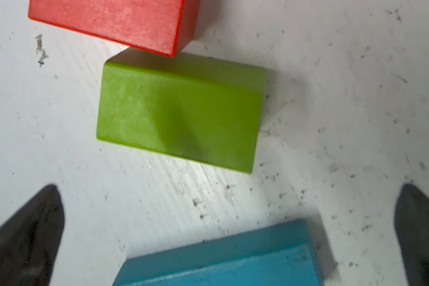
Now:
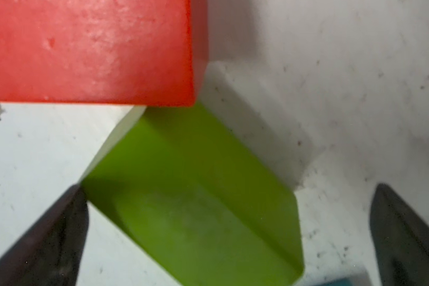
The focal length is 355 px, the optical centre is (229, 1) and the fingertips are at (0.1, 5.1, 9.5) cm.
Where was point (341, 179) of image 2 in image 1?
[299, 129]
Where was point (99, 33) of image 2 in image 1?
out of view
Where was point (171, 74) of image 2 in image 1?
[166, 30]
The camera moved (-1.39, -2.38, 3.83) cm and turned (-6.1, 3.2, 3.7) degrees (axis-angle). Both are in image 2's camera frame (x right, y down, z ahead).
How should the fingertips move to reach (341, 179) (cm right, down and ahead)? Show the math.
In image 1: (299, 129)
Lens distortion: small
Without the rotation = (299, 129) rotated by (6.1, -3.2, -3.7) degrees = (283, 83)
Parallax in y = 83 - 179 = -96 px
Pixels from centre = 83 - 1 = 82 px
Depth = (focal length * move down - pixels from centre * move ahead) / parallax = (355 * (-2.38) - 82 * 3.83) / (-96) = (-844.9 - 314.06) / (-96) = -1158.96 / (-96) = 12.1 cm
Right of the camera ~ 3.8 cm
Down from the camera ~ 5.7 cm
From the fingertips = (right, down, depth) - fingertips = (3.8, 5.7, 12.1) - (0.1, 5.1, 9.5) = (3.7, 0.6, 2.6) cm
Would closing now pinch that exact spot? no
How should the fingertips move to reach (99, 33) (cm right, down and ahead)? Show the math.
In image 1: out of view, so can't triangulate
Depth ~ 8.8 cm
Right of the camera = (x - centre x) * depth / focal length = (99 - 229) * 8.8 / 355 = -3.2 cm
Down from the camera = (y - centre y) * depth / focal length = (33 - 1) * 8.8 / 355 = 0.8 cm
From the fingertips = (right, down, depth) - fingertips = (-3.2, 0.8, 8.8) - (0.1, 5.1, 9.5) = (-3.3, -4.3, -0.7) cm
Would closing now pinch that exact spot? no
